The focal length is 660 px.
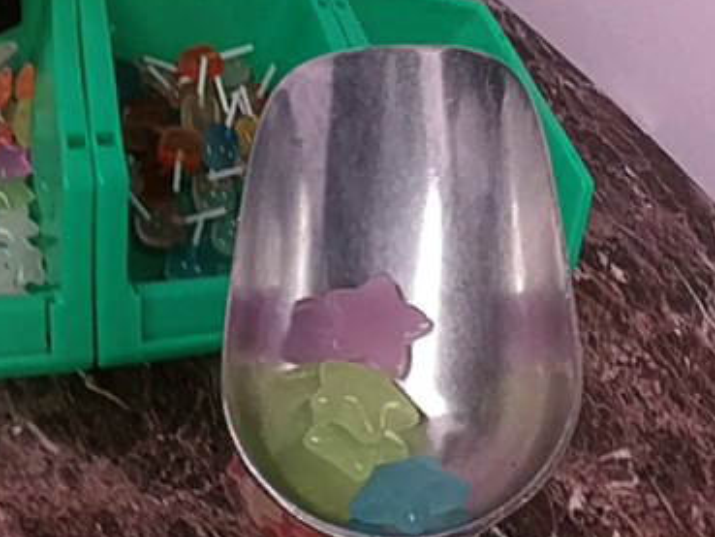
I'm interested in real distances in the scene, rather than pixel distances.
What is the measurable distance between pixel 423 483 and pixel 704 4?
1.709 ft

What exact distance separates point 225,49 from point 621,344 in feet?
0.928

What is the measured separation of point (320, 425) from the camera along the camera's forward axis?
0.319 feet

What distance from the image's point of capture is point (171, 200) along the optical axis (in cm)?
28.8

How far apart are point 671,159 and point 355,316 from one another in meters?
0.503

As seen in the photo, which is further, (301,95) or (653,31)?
(653,31)

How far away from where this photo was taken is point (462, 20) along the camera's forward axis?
362 millimetres

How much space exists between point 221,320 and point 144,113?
0.123m

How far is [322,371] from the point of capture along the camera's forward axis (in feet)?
0.330

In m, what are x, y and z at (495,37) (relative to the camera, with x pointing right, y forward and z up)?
(0.078, 0.356, 0.131)

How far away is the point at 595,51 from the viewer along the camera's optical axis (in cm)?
55.0

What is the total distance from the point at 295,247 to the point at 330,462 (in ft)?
0.117

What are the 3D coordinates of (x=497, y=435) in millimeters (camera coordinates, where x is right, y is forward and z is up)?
(21, 97, -25)

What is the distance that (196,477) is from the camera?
10.16 inches

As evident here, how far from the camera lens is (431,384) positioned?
3.92 inches

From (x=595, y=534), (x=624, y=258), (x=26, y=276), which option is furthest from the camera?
(x=624, y=258)

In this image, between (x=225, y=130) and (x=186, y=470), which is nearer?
(x=186, y=470)

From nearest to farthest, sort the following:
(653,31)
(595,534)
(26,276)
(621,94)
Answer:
(26,276), (595,534), (653,31), (621,94)

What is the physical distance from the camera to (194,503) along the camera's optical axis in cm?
25.2

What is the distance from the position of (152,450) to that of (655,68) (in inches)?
19.58

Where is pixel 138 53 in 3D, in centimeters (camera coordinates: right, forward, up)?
(-10.8, 30.0, 10.3)

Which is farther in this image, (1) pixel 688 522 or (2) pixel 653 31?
(2) pixel 653 31

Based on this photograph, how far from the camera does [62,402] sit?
0.831 feet
